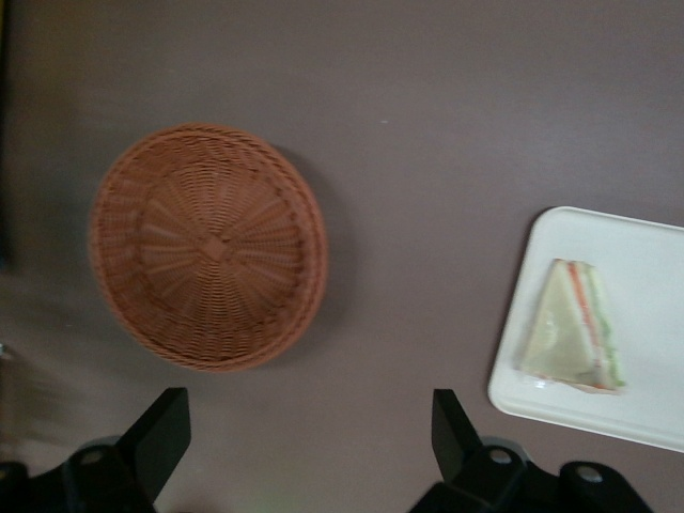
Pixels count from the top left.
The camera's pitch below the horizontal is 78 degrees.
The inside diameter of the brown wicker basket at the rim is 11 in.
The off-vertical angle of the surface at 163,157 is 36 degrees.
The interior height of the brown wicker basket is 2 in.
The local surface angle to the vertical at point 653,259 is 90 degrees.
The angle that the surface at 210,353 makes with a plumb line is 37 degrees.
